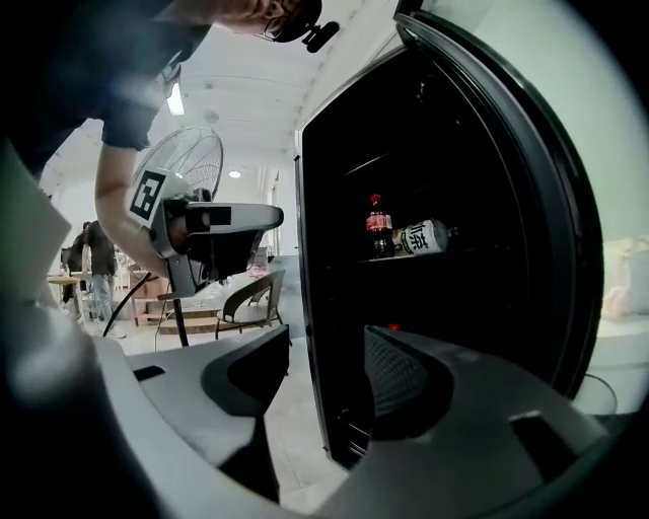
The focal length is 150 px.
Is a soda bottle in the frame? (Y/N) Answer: Y
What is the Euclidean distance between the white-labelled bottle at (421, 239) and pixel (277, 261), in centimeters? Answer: 130.1 centimetres
